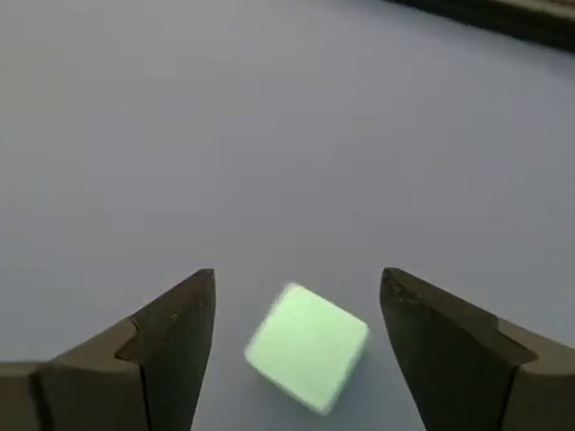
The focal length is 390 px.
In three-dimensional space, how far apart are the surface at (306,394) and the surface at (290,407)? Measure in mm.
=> The direct distance between the surface at (306,394) and the surface at (290,407) works out to 29 millimeters.
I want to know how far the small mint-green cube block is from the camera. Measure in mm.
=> The distance between the lens and the small mint-green cube block is 118 millimeters.
